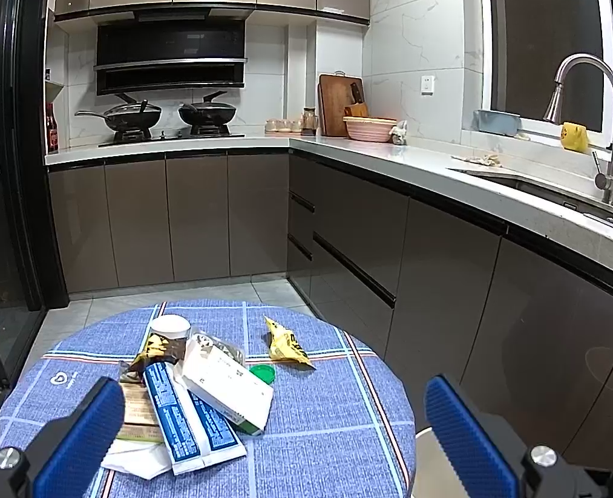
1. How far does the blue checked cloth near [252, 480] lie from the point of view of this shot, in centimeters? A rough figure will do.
I'd say 33 cm.
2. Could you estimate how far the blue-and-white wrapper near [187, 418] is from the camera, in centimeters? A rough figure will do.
35 cm.
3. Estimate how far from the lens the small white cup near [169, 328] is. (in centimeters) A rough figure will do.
I'd estimate 46 cm.
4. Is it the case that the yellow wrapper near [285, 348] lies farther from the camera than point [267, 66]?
Nope
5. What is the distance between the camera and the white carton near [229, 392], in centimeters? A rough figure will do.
Around 40 cm.
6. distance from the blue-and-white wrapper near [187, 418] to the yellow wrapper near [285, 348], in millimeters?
Just about 210 mm.
